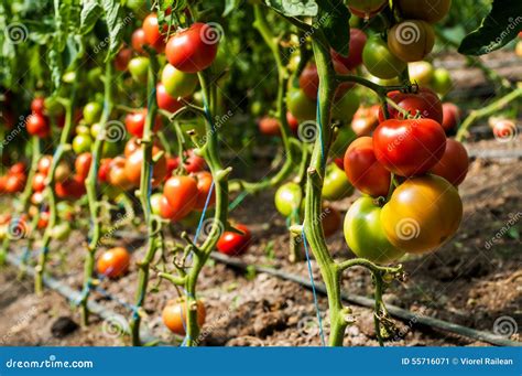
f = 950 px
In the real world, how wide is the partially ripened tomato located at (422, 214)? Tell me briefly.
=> Close to 0.079 metres.
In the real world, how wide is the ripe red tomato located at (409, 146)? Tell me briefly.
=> Close to 0.068 metres.
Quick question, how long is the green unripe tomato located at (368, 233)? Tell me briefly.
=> About 0.067 metres, I think.
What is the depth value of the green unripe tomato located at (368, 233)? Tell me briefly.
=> Around 0.945 metres.
